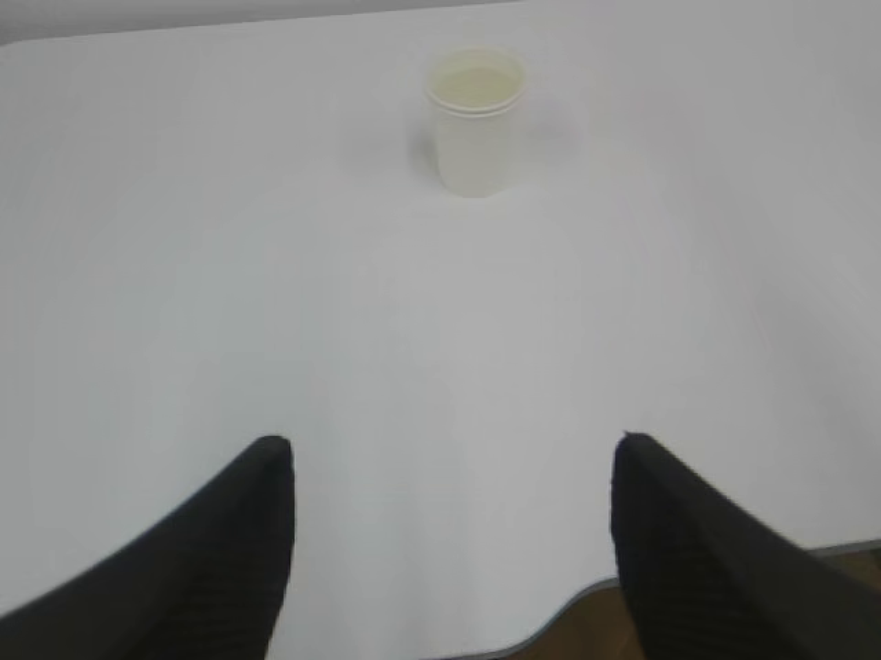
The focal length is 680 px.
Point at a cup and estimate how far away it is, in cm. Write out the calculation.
Position in the image: (475, 85)
Opposite edges: (476, 48), (476, 197)
Apparent size = 197 - 48 = 149 px
Real size ≈ 9.7 cm
Distance from the camera = focal length * real size / apparent size = 680 * 9.7 / 149 = 44.3 cm
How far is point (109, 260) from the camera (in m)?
0.438
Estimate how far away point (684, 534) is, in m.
0.091
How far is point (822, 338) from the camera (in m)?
0.394
